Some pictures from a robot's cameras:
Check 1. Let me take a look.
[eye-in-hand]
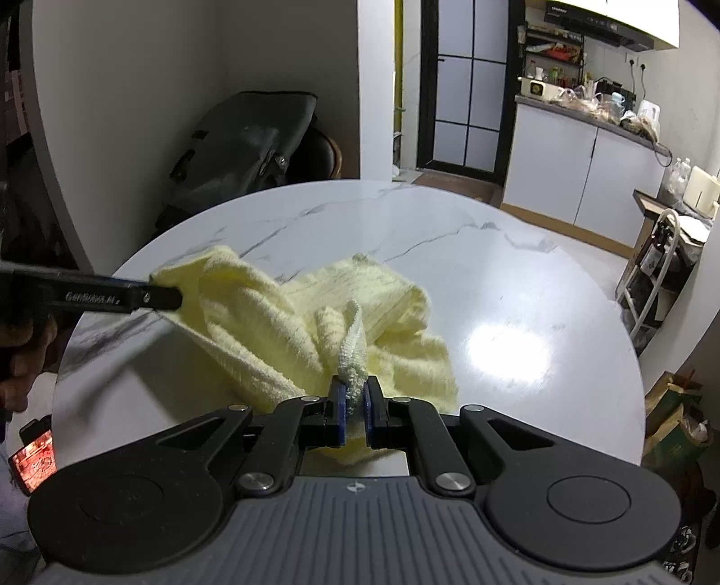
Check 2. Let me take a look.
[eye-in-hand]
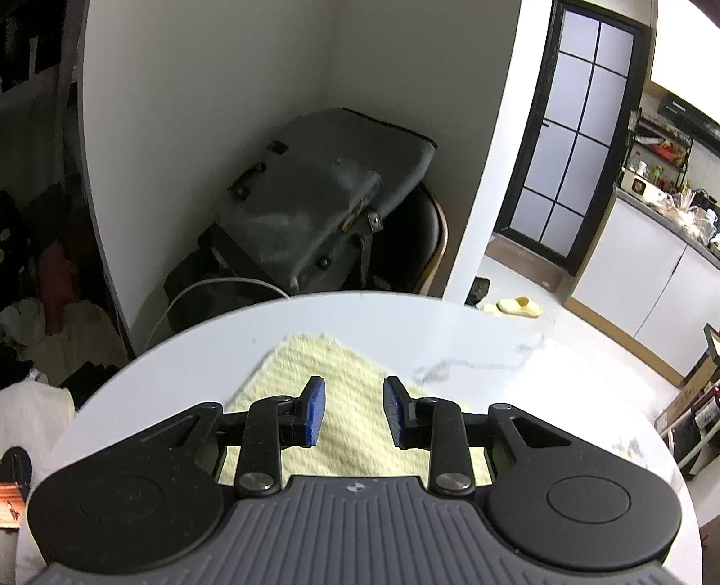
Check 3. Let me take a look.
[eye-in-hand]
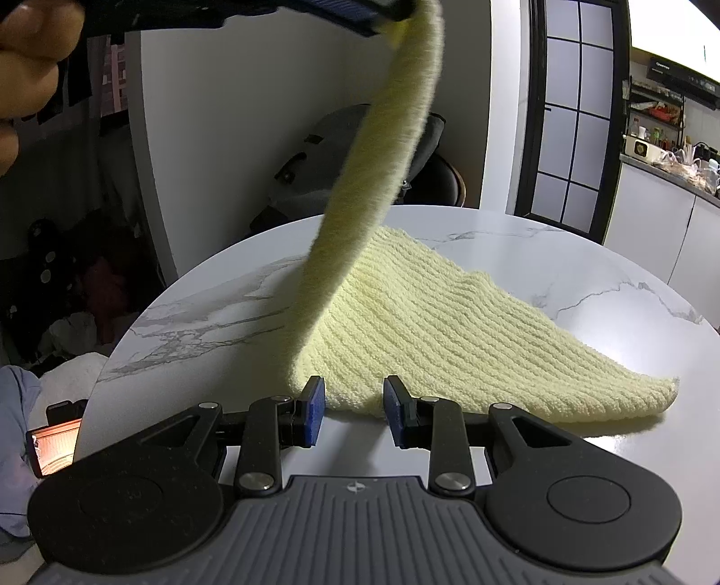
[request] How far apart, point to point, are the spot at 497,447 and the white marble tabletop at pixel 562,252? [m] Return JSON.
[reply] {"value_m": 0.34}
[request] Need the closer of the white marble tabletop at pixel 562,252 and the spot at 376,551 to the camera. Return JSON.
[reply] {"value": "spot at 376,551"}
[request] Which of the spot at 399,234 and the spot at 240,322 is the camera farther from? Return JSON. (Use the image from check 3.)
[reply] {"value": "spot at 399,234"}
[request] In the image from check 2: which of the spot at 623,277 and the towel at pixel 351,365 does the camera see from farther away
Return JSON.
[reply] {"value": "spot at 623,277"}
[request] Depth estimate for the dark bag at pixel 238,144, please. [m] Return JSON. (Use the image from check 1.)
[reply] {"value_m": 0.71}
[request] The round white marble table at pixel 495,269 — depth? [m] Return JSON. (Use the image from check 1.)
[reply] {"value_m": 0.32}
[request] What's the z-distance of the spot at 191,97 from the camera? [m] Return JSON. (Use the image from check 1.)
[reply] {"value_m": 0.76}
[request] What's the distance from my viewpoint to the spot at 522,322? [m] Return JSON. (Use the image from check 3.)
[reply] {"value_m": 0.21}
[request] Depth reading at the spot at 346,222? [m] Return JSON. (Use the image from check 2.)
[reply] {"value_m": 0.59}
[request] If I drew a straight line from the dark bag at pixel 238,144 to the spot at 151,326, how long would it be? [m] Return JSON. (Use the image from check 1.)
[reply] {"value_m": 0.61}
